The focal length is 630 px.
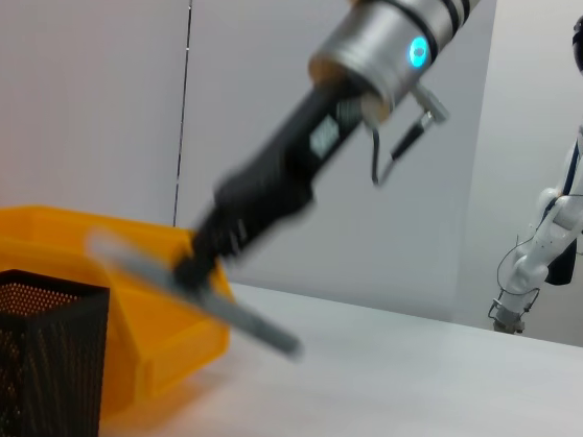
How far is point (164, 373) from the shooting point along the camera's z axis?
0.44 m

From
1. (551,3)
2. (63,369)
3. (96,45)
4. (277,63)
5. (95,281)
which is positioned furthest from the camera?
(551,3)

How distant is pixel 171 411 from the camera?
47.7cm

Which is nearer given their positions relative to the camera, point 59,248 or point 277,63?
point 59,248

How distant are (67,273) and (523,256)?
173.7cm

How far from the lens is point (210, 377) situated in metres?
0.55

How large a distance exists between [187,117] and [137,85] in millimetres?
113

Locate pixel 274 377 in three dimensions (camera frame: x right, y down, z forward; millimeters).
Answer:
(-15, 140, 560)

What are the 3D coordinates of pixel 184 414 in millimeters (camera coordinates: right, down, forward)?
(-79, 146, 475)

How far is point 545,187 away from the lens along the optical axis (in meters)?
2.36

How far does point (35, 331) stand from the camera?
12.75 inches

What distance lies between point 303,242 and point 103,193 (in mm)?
269

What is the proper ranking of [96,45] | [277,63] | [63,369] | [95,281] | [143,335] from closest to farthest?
[63,369]
[95,281]
[143,335]
[96,45]
[277,63]

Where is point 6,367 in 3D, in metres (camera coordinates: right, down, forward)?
(-0.143, 0.075, 0.325)

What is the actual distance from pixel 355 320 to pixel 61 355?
0.46 meters

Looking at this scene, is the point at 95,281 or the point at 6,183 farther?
the point at 6,183

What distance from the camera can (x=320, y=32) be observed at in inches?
32.74

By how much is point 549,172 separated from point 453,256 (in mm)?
1719

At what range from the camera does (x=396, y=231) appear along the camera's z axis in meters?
0.83

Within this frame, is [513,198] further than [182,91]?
Yes

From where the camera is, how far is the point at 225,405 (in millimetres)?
496

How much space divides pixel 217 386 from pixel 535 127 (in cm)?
210.5

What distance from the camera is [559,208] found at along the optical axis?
71.86 inches
